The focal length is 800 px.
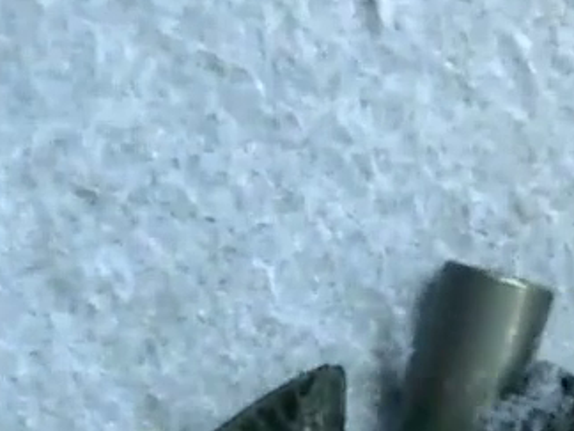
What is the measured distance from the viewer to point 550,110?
12.7cm

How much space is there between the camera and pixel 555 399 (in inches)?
4.31

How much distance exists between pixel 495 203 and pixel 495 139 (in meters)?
0.011

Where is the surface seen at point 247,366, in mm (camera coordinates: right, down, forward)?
(-6, 25, 132)

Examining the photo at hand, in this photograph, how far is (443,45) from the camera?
130 mm

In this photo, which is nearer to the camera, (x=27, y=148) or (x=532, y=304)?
(x=532, y=304)

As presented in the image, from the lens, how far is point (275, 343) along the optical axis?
132 millimetres

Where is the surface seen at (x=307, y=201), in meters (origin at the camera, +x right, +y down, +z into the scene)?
(0.003, -0.002, 0.132)

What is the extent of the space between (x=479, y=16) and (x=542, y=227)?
0.036m

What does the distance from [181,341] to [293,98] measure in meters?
0.043

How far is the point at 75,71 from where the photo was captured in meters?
0.137

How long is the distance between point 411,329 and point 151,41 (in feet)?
0.206

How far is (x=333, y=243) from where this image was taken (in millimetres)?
131

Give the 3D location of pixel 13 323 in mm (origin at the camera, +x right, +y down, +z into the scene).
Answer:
(-43, 17, 137)

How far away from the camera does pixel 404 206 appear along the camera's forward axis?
0.130 metres

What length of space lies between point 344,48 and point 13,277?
6.5 cm

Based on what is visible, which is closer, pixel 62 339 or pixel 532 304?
pixel 532 304

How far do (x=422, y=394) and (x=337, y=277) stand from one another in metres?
0.024

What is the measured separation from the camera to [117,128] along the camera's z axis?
136mm

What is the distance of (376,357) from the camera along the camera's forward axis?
0.425 ft
